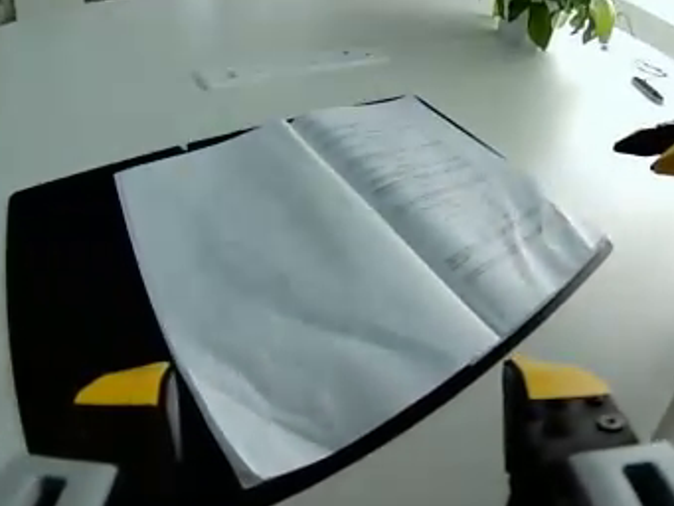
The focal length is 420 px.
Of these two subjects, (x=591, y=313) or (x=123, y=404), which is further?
(x=591, y=313)

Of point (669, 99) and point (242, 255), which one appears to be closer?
point (242, 255)

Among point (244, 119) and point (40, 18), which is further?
point (40, 18)

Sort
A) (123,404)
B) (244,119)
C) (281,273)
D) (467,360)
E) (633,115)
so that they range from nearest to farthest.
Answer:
(123,404)
(467,360)
(281,273)
(244,119)
(633,115)

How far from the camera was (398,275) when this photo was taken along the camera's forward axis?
0.295m

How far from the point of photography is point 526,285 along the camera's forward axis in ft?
0.975

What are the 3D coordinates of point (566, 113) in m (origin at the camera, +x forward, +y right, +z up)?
(0.558, 0.363, 0.205)

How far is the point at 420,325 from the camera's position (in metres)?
0.270

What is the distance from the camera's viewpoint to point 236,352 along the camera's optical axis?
0.808ft

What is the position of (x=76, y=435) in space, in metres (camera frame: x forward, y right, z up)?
(0.069, -0.054, -0.041)

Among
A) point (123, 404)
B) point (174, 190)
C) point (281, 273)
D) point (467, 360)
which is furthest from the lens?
point (174, 190)

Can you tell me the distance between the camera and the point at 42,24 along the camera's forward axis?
62.6cm

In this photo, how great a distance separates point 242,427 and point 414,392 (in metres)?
0.101

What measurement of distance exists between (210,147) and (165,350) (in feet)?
0.711

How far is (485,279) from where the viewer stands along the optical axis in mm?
298

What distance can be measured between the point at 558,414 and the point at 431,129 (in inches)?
16.29

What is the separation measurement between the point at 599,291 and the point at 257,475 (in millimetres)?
300

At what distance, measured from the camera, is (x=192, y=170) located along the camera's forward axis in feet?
1.166

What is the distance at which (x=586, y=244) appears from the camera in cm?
32.9

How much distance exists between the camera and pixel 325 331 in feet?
0.864

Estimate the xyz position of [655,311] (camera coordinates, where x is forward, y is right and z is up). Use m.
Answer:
(0.298, 0.286, -0.068)

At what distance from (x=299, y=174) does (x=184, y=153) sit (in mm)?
119

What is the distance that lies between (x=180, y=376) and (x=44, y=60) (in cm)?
60.1
